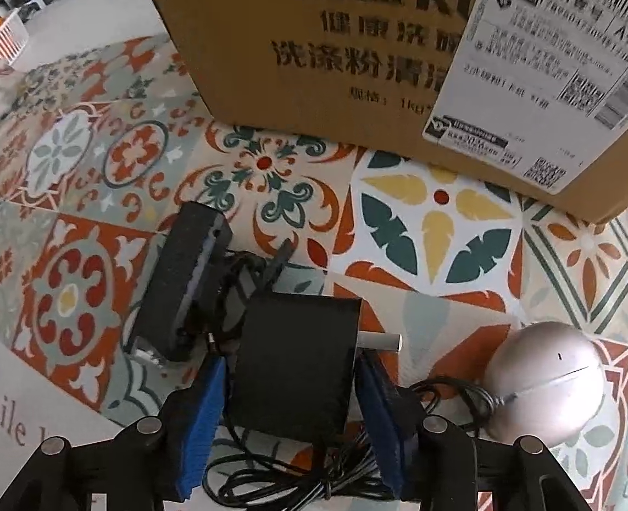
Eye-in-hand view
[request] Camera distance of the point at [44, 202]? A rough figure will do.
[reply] 19 cm
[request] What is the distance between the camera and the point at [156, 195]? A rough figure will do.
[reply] 17 cm
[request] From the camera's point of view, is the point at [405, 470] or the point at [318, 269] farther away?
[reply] the point at [318, 269]
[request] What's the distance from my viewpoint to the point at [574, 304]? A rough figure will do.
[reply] 13 cm
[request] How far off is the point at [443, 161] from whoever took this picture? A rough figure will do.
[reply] 15 cm
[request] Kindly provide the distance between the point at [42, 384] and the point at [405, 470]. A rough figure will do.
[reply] 20 cm
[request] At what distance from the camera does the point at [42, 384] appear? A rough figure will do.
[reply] 14 cm
